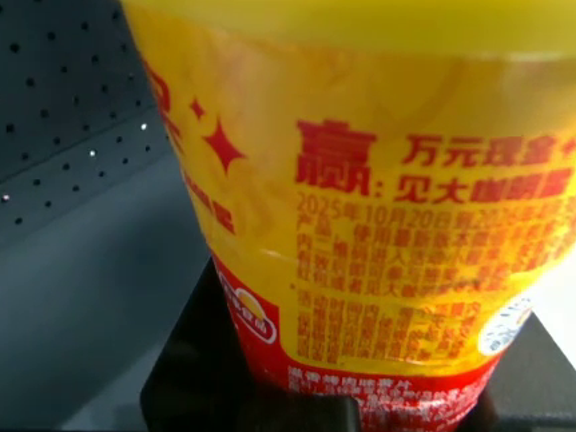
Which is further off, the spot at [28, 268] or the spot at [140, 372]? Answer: spot at [28, 268]
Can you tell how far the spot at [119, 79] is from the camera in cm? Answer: 34.6
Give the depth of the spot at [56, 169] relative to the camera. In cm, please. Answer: 33.7
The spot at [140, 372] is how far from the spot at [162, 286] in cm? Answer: 6.5
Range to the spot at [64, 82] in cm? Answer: 31.1
